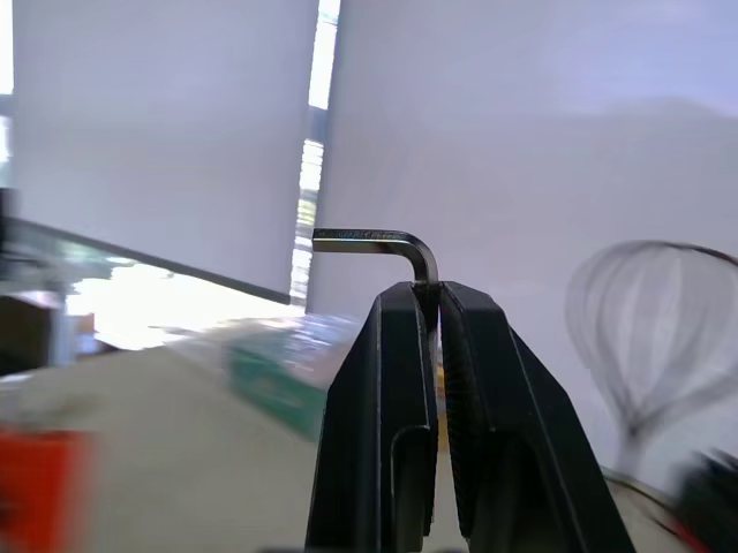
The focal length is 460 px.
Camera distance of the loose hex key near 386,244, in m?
~0.099 meters
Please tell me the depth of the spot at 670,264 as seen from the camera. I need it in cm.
~52.3 centimeters
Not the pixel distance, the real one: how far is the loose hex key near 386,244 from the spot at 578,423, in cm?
~5.2 centimeters
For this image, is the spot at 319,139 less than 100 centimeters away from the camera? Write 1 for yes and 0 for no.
1
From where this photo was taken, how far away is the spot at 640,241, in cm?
~53.7 centimeters
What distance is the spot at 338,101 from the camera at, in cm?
~78.4 centimeters
